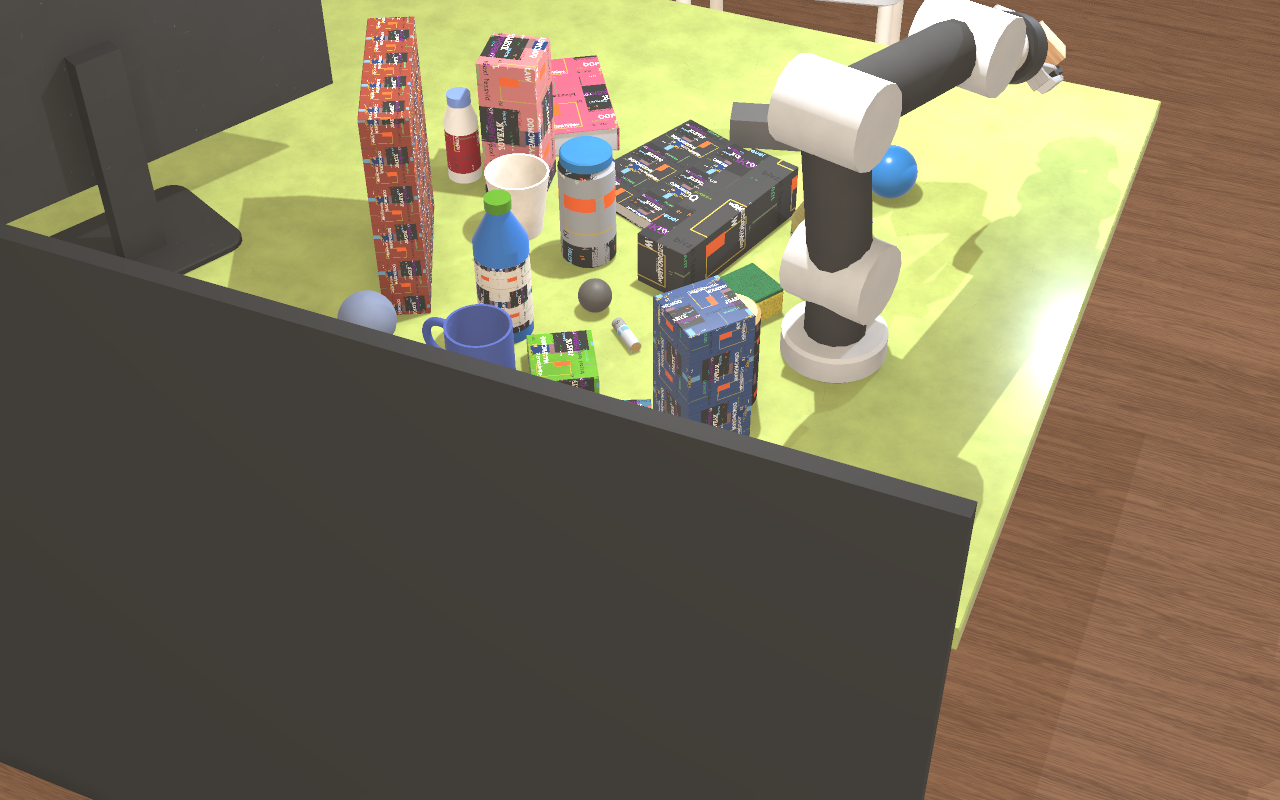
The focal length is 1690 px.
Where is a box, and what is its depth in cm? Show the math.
Pixel: (564, 358)
Edges: (529, 367), (595, 361)
Span in pixels = √((595 − 529)² + (367 − 361)²) = 66 px
True span ≈ 7.3 cm
Depth = focal length × true span ÷ span in pixels = 1690 × 7.3 ÷ 66 = 186.9 cm
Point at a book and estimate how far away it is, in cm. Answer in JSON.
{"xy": [669, 170], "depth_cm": 215.0}
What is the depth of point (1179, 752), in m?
2.376
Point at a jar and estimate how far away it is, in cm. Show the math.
Pixel: (587, 201)
Edges: (584, 136), (590, 267)
Span in pixels = √((590 − 584)² + (267 − 136)²) = 131 px
True span ≈ 15.8 cm
Depth = focal length × true span ÷ span in pixels = 1690 × 15.8 ÷ 131 = 203.8 cm
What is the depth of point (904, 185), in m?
2.095
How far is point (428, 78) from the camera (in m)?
2.355
